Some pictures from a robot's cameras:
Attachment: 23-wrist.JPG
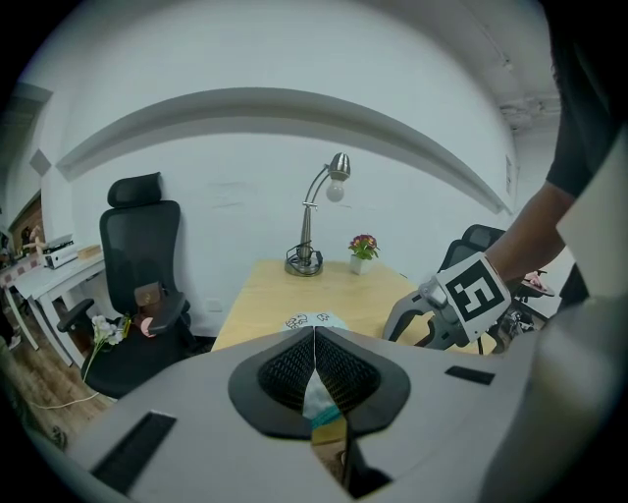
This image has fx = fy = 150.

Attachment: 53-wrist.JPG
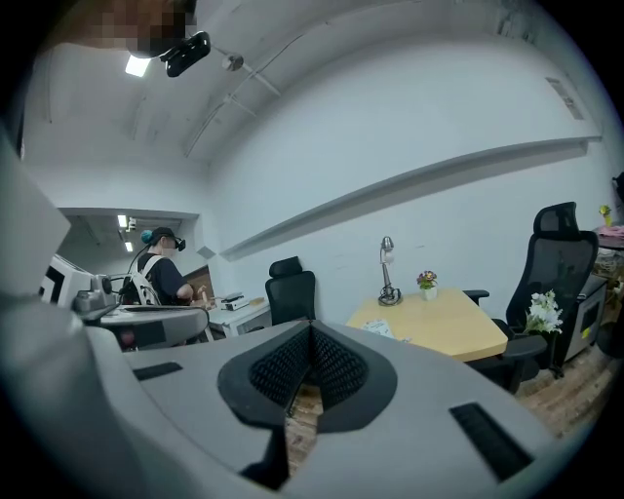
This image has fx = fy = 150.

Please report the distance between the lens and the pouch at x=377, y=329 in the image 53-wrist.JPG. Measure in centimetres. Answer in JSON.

{"value_cm": 46.4}

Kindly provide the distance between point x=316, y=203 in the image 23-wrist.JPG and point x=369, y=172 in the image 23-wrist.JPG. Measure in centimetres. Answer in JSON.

{"value_cm": 37.1}

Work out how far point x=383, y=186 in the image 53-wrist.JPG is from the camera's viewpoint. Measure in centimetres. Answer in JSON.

{"value_cm": 98.9}

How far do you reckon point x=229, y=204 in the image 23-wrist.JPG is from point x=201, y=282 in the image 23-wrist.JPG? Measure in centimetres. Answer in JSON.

{"value_cm": 49.9}

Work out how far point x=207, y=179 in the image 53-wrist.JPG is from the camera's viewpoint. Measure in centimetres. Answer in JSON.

{"value_cm": 209.0}

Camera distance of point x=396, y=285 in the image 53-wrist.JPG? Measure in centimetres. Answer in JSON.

{"value_cm": 100.2}

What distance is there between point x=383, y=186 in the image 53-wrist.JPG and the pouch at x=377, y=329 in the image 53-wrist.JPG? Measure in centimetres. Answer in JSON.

{"value_cm": 97.2}

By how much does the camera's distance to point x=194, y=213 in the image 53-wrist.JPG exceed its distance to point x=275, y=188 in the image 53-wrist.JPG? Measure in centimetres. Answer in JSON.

{"value_cm": 48.0}

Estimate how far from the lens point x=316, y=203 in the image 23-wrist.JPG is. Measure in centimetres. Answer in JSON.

{"value_cm": 76.4}

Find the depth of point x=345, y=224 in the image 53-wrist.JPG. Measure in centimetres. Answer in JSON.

{"value_cm": 117.9}

